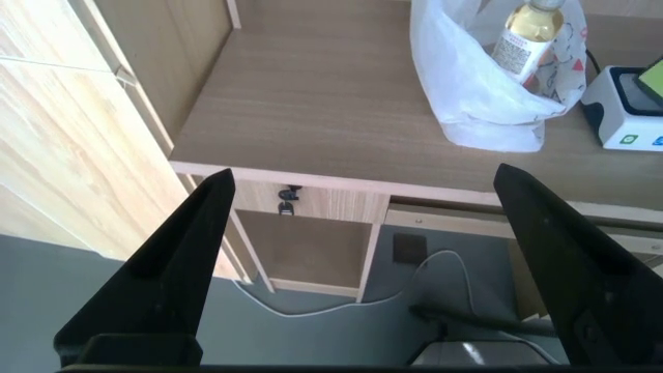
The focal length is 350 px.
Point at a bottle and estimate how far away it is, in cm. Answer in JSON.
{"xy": [535, 22], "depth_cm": 42.7}
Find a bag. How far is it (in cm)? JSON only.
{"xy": [491, 114], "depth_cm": 42.1}
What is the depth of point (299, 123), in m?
0.52
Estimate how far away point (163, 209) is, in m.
0.70
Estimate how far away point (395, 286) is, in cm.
110.2
